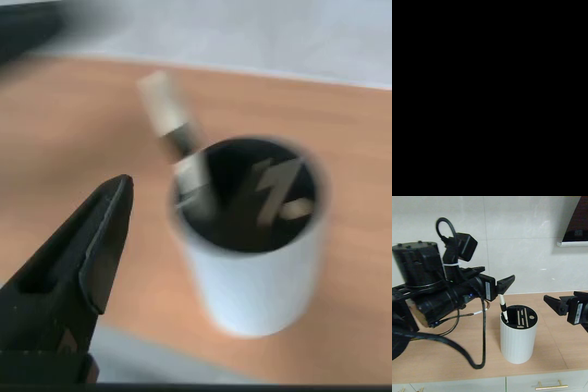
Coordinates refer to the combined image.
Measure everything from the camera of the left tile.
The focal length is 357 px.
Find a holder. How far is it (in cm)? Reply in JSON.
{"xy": [256, 272], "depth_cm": 31.4}
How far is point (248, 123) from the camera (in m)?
0.719
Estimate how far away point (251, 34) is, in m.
0.744
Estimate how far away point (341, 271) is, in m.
0.492
